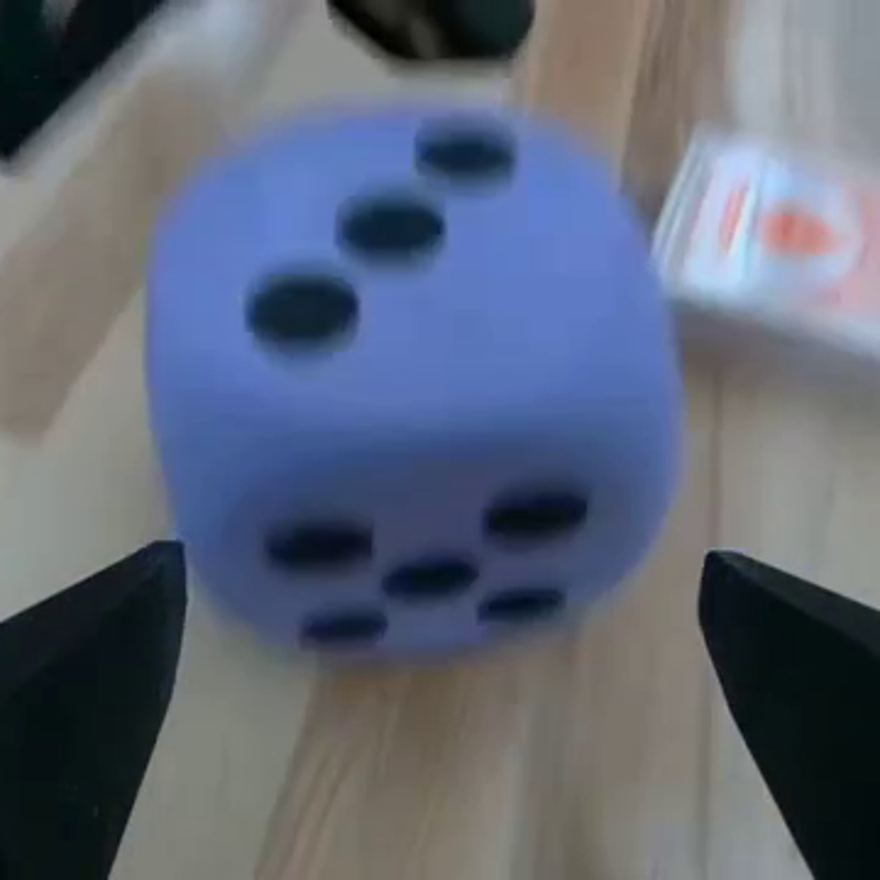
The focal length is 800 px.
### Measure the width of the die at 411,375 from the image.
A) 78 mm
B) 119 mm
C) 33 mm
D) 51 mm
A

